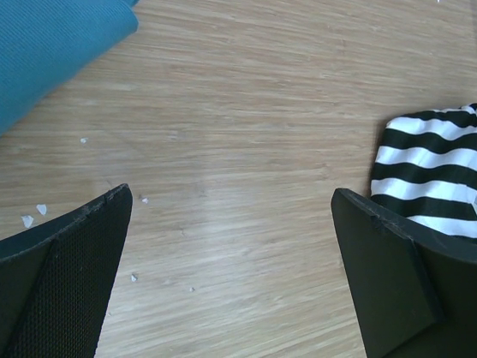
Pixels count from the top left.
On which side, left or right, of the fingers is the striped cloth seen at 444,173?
I'd say right.
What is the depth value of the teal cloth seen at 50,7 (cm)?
It's roughly 18.4 cm from the lens.
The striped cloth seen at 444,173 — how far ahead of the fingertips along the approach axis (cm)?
Still 12.0 cm.
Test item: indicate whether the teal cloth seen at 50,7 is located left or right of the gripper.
Going by the photo, left.
